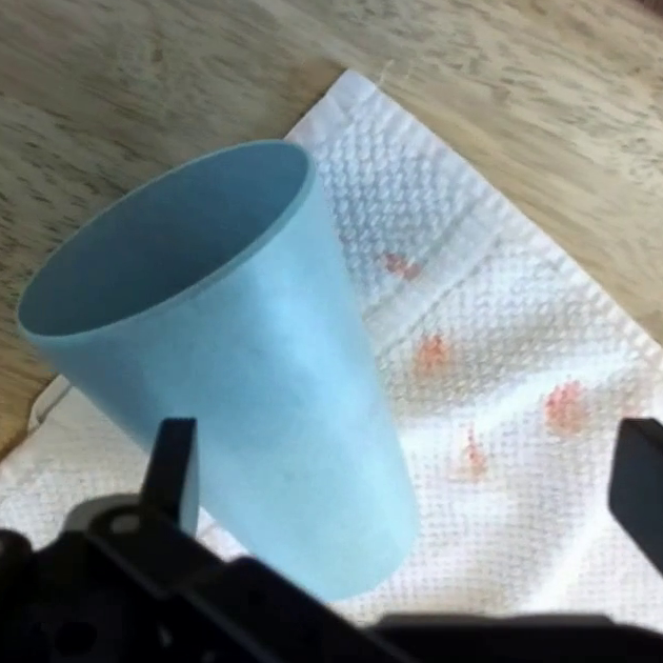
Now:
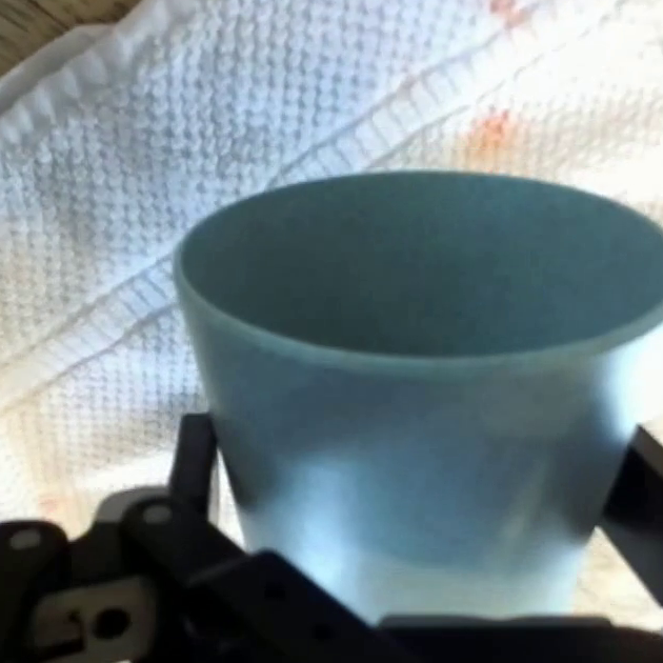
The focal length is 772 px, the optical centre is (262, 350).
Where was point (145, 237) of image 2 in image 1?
hidden
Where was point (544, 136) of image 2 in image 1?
[478, 350]
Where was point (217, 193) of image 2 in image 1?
[221, 431]
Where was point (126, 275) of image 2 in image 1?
hidden
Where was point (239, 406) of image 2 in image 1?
moved
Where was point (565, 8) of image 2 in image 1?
[454, 257]
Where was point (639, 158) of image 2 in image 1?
[575, 353]
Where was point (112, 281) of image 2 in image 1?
hidden
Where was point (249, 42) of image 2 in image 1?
hidden
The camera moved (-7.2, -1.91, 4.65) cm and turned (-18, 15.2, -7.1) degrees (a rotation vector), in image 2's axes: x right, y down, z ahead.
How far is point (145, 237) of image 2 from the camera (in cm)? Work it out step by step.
Match in image 1: hidden, so can't triangulate
Depth: about 21.8 cm
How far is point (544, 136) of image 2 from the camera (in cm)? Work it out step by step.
Match in image 1: (478, 350)
Lens distortion: small
Without the rotation = (478, 350) rotated by (18, -15.2, 7.1) degrees = (285, 118)
Shift in x = 285 - 544 = -259 px
Pixels from centre = 285 - 262 = 23 px
Depth = (focal length * move right - pixels from centre * move ahead) / shift = (772 * (-7.2) - 23 * 4.65) / (-259) = (-5558.4 - 106.95) / (-259) = -5665.35 / (-259) = 21.9 cm
